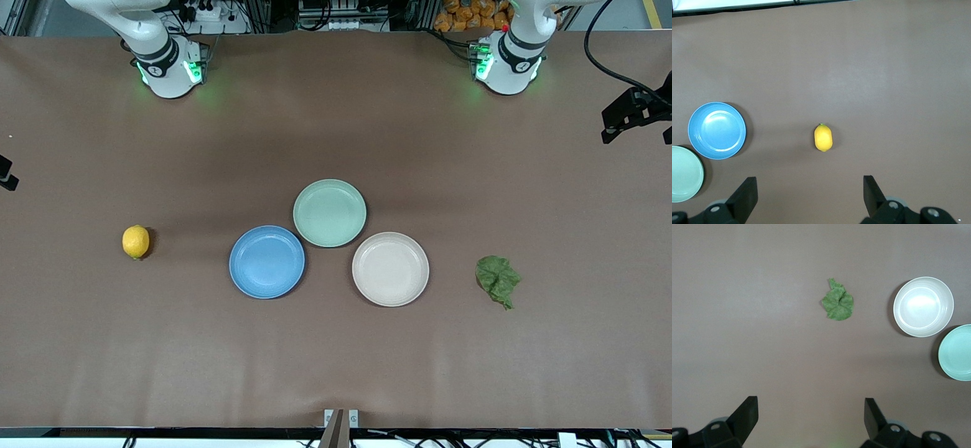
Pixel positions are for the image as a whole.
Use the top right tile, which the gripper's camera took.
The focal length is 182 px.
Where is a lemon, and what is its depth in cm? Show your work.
Location: (823, 138)
Opposite edges: (822, 123), (824, 151)
Apparent size = √((824 − 822)² + (151 − 123)²) = 28 px
Real size ≈ 9.1 cm
Depth = focal length × real size ÷ apparent size = 182 × 9.1 ÷ 28 = 59.1 cm
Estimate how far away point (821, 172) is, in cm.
63.6
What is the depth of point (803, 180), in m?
0.64
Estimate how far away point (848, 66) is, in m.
0.62
